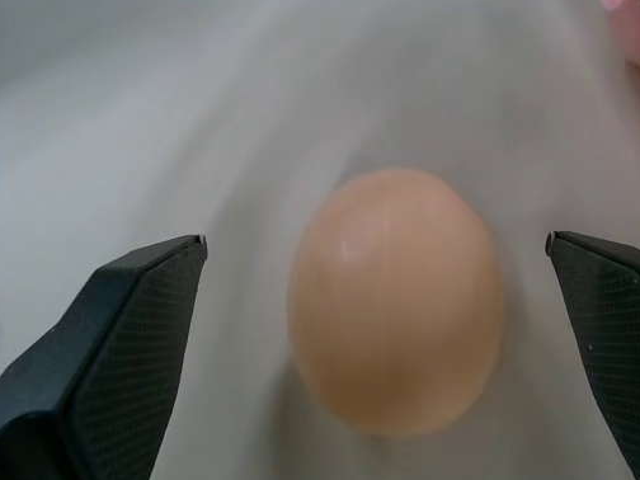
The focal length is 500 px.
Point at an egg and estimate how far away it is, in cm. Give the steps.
Pixel: (395, 293)
Edge pixels: (396, 169), (396, 436)
Span in pixels = 436 - 169 = 267 px
Actual span ~ 4.9 cm
Distance from the camera = focal length * actual span / span in pixels = 500 * 4.9 / 267 = 9.2 cm
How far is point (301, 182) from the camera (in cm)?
14.1
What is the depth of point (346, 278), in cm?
8.7
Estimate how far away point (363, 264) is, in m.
0.087
